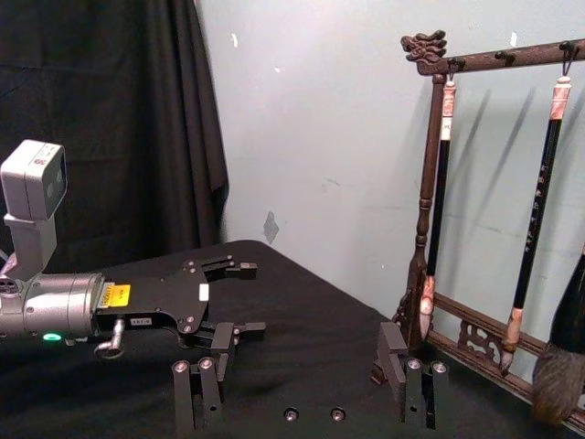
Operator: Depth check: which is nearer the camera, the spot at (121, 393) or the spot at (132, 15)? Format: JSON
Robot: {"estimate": "spot at (121, 393)"}
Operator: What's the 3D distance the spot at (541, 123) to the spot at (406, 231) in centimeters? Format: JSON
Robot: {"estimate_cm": 20.5}
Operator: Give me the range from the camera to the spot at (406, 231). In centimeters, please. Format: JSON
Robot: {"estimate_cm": 48.6}
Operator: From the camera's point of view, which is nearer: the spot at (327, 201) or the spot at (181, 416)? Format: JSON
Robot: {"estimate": "spot at (181, 416)"}
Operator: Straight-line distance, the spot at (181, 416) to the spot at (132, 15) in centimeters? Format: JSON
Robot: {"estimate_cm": 97.6}
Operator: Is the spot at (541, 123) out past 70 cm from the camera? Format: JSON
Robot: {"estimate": false}
